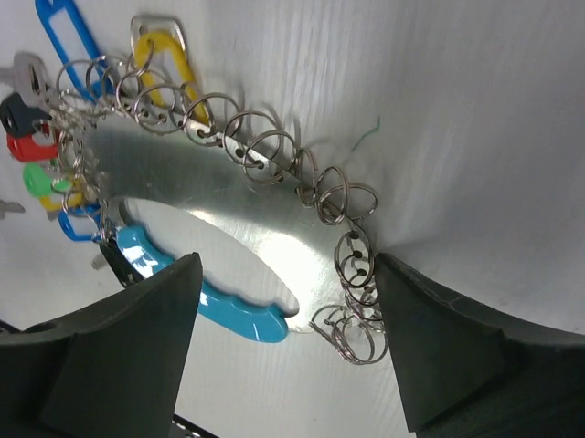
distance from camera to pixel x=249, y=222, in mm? Roughly 171 millimeters
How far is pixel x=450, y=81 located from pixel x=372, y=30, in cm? Roughly 2.8 centimeters
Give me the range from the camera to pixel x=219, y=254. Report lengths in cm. Roughly 19.2 centimeters
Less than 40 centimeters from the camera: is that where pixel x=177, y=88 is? Yes
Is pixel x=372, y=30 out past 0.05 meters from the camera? Yes
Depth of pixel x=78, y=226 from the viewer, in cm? Roughly 23.5 centimeters
